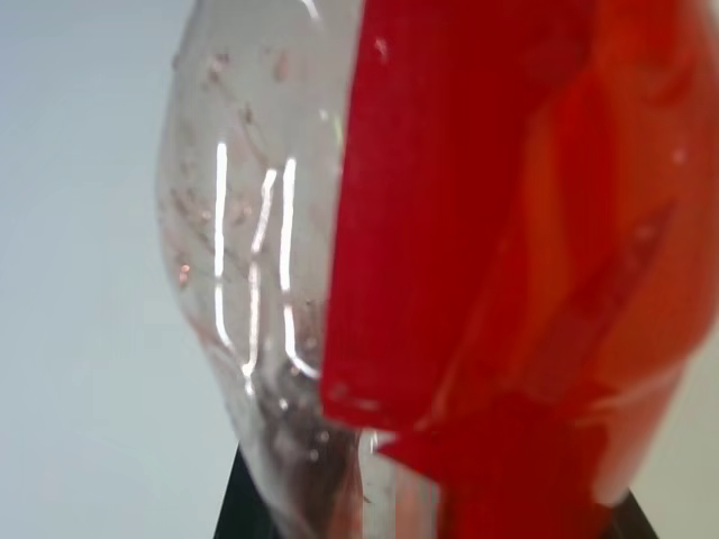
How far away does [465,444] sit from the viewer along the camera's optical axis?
8.1 centimetres

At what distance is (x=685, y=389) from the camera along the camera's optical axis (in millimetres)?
235

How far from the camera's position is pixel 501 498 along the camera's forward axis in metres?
0.073

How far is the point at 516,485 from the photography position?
7.5 centimetres

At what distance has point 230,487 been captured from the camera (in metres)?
0.075

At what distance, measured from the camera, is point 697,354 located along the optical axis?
8.98 inches

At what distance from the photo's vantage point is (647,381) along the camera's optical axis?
0.733 feet

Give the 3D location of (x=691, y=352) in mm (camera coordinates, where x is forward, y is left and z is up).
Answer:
(227, -173, -42)

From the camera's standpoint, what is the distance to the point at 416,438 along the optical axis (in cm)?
8.1

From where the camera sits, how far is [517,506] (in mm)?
72
